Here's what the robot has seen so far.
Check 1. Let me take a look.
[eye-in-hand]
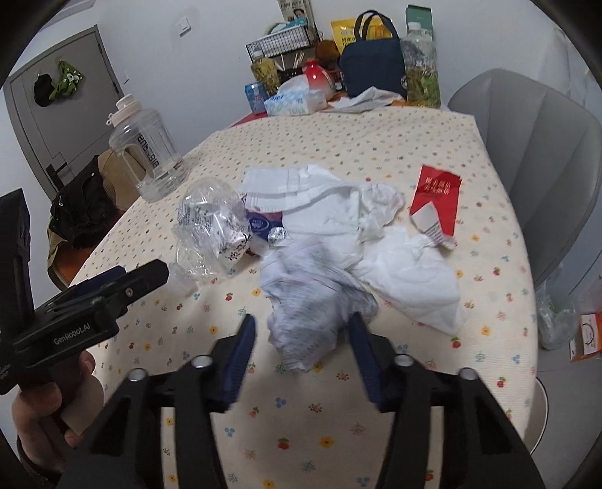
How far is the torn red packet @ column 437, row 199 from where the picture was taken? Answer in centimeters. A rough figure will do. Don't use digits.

twenty centimetres

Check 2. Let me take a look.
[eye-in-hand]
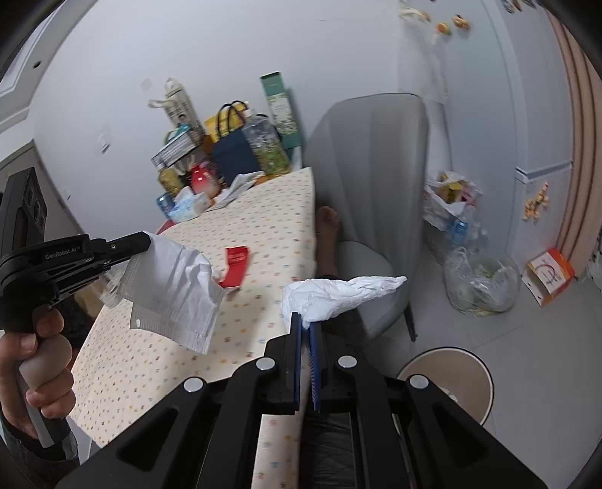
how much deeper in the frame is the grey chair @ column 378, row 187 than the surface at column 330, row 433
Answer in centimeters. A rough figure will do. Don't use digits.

thirty-five centimetres

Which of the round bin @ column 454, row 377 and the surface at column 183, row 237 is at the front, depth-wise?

the round bin @ column 454, row 377

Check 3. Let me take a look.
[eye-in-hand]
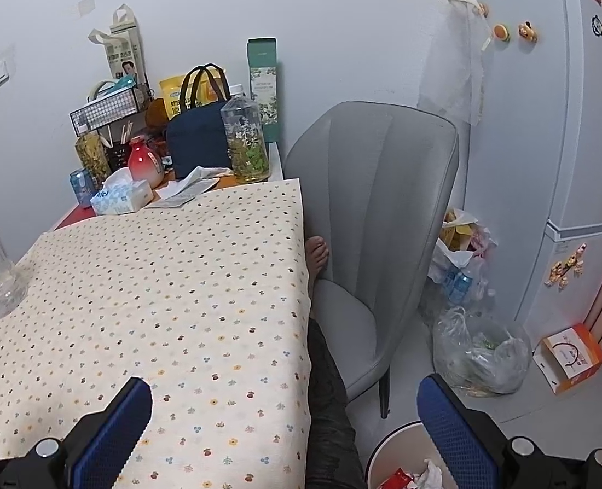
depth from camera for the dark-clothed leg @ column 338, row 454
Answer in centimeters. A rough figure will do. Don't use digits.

thirty-eight centimetres

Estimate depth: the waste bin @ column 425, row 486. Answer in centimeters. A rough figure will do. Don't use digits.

fifty-seven centimetres

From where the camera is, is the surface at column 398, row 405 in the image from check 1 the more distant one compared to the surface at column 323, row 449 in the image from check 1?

nope

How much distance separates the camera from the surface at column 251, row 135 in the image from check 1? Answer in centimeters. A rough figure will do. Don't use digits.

forty-eight centimetres

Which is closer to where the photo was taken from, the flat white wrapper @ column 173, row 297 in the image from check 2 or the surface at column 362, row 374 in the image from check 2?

the surface at column 362, row 374 in the image from check 2

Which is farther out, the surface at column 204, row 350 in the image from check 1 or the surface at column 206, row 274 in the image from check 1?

the surface at column 206, row 274 in the image from check 1

